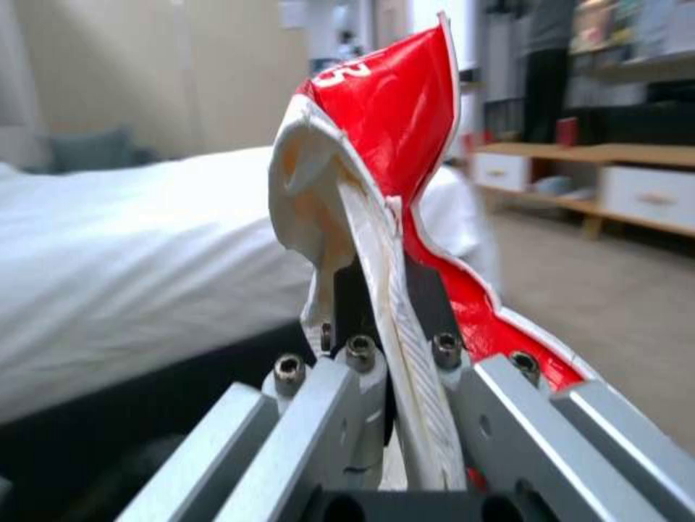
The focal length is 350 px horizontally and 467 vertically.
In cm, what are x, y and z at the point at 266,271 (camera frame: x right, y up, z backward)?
(-17.2, -2.3, -73.0)

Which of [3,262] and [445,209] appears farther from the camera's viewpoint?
[445,209]

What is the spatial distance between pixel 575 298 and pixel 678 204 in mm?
577

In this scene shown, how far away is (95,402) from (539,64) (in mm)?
2918

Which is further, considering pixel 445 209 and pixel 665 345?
pixel 665 345

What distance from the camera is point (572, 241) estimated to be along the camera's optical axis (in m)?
2.014

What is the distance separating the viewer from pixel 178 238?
68.6 cm

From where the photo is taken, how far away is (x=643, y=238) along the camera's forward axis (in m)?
1.911

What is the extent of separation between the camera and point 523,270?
1778 mm

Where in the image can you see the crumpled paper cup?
(384, 159)

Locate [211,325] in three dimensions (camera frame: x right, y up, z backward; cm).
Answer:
(-28.2, -10.7, -71.6)

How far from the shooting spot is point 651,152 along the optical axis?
170.4 centimetres

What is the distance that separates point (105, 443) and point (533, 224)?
2403 mm

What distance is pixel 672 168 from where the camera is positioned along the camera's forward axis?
1568 millimetres

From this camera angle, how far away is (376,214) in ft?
0.370

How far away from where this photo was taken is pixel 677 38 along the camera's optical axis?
241.7cm

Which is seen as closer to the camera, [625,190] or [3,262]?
[3,262]

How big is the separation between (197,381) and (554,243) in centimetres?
198.5
